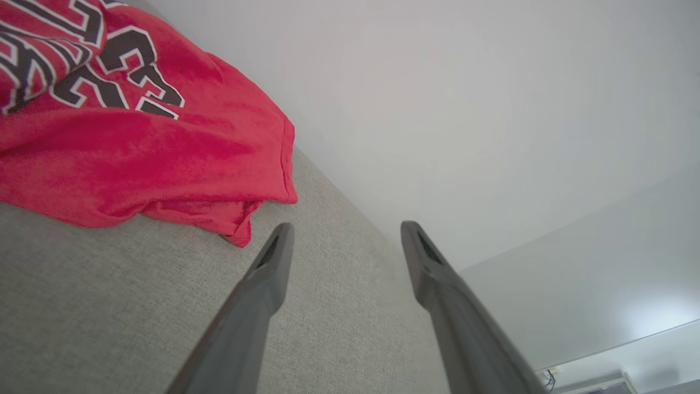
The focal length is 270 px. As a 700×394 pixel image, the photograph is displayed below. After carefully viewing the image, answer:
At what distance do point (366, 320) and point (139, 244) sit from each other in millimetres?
232

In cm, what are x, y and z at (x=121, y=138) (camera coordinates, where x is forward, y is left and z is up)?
(17.8, 15.2, 3.5)

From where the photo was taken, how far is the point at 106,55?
0.20 m

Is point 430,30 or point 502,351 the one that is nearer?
point 502,351

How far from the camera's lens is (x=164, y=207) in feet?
0.60

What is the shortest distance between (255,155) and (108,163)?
0.13 metres

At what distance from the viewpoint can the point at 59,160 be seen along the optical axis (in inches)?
5.89

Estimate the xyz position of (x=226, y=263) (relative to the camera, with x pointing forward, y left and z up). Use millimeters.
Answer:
(208, 93, -57)

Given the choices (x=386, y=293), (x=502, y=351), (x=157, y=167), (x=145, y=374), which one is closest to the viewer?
(x=502, y=351)

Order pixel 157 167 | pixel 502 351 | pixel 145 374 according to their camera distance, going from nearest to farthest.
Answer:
pixel 502 351 < pixel 145 374 < pixel 157 167

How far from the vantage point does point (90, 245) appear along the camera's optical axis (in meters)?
0.15

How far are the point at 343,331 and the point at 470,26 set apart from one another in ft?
1.61

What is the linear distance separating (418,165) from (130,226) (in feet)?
1.68

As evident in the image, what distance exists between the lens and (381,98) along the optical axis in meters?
0.50

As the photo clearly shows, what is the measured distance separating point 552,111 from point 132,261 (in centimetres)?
67.0

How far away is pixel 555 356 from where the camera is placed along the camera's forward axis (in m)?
0.93

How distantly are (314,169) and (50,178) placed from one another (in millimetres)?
297

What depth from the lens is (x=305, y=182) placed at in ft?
1.20

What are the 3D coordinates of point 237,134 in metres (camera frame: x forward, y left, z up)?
(0.279, 0.114, 0.057)

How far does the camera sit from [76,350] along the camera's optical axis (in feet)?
0.41

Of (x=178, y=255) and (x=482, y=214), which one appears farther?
(x=482, y=214)

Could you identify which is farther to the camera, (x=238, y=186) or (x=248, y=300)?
(x=238, y=186)

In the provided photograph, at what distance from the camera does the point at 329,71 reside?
1.558ft
